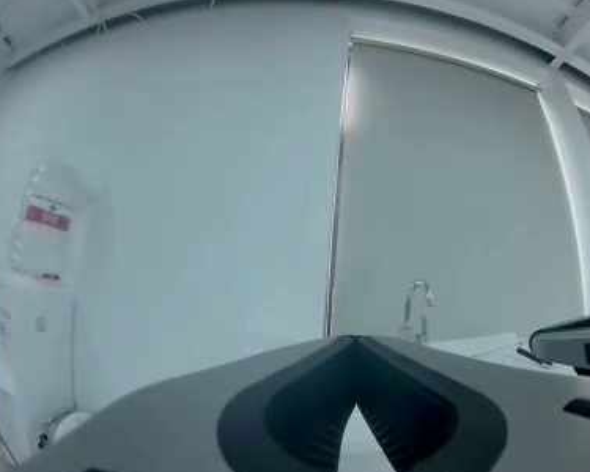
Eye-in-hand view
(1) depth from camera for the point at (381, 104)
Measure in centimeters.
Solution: That's 112.2 centimeters.
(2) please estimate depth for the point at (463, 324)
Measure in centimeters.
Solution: 84.0 centimeters.
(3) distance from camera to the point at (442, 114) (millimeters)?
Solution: It's about 1073 millimeters away.
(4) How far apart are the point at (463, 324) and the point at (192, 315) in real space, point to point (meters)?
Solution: approx 1.087 meters
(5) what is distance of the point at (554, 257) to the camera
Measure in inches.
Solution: Roughly 32.1 inches from the viewpoint.
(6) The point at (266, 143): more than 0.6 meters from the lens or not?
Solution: yes
